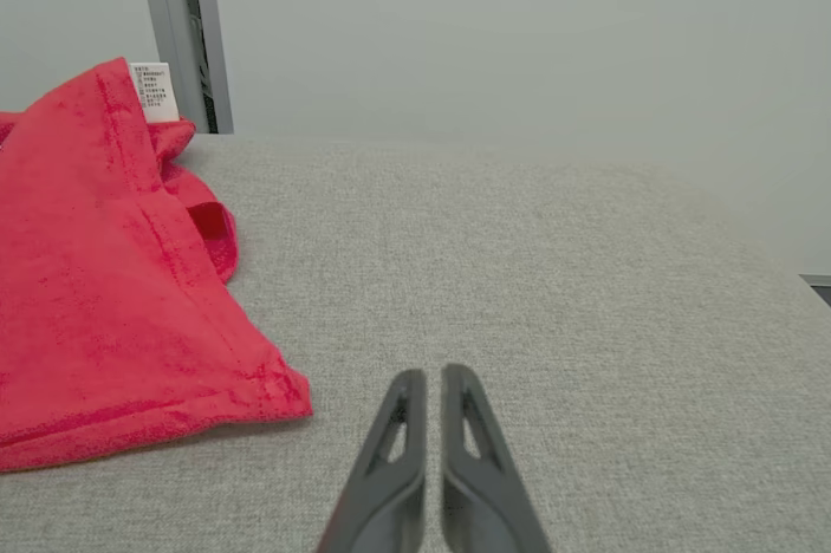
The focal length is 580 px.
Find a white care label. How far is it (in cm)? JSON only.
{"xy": [149, 71], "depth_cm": 31.5}
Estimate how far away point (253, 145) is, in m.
0.39
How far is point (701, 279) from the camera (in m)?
0.31
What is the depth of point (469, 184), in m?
0.36
